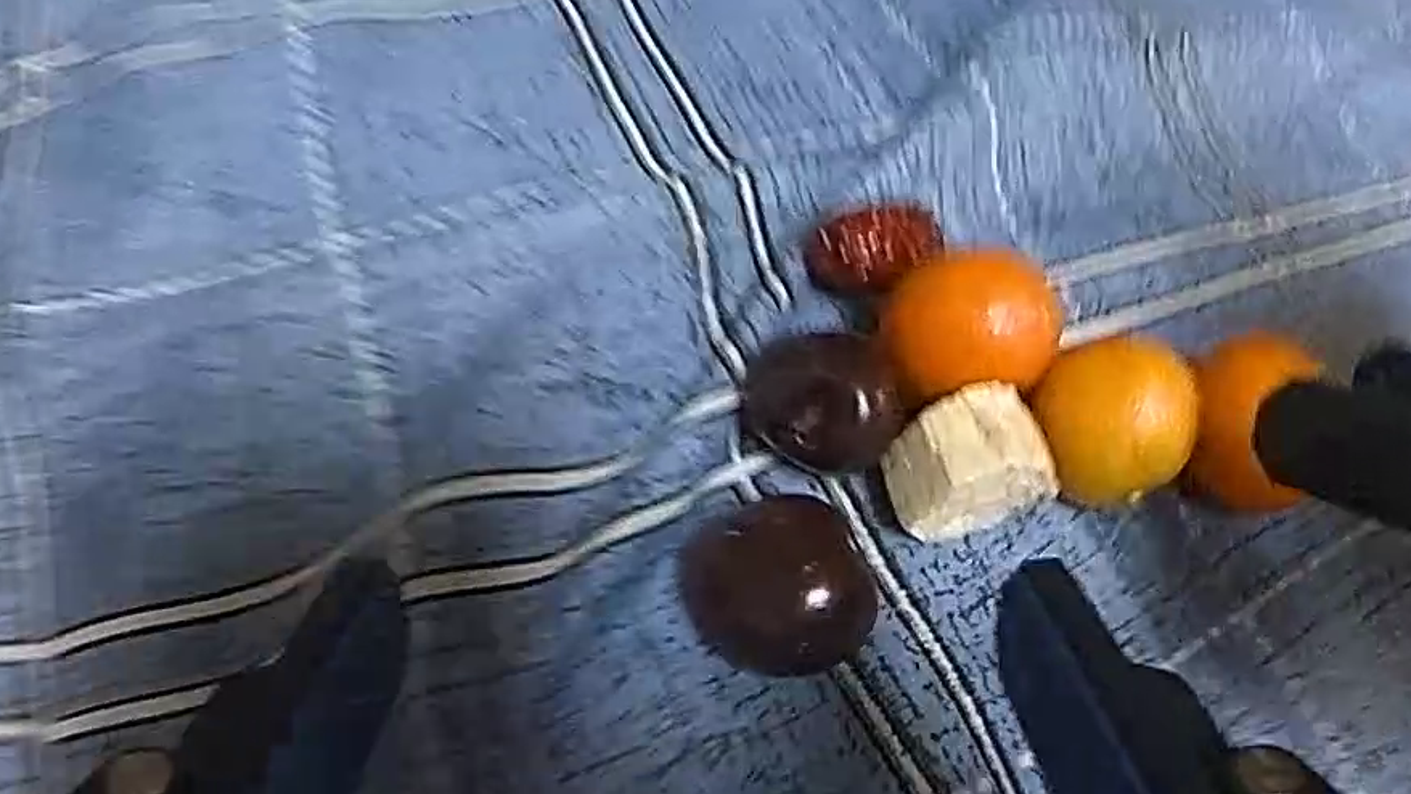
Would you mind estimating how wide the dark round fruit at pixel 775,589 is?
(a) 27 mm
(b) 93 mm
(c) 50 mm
(a) 27 mm
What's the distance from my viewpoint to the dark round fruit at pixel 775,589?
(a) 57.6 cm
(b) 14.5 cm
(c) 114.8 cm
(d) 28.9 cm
(b) 14.5 cm
